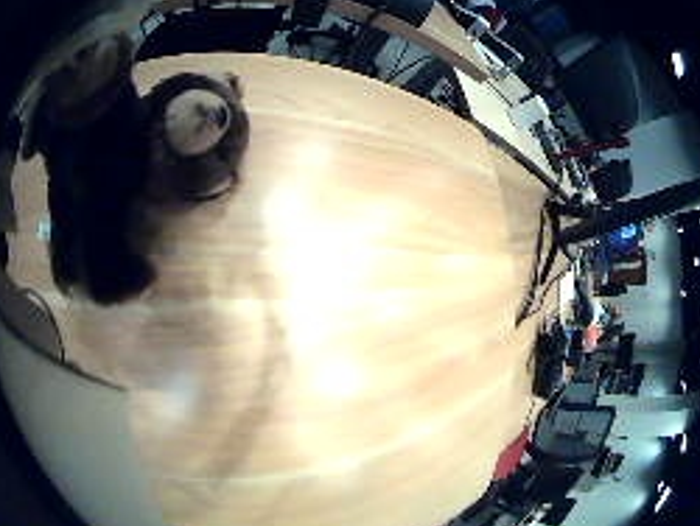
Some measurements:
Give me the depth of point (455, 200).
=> About 0.240 m.
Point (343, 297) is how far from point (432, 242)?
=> About 0.117 m.
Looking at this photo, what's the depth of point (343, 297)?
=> About 0.175 m.
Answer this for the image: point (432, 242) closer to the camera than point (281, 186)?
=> No.
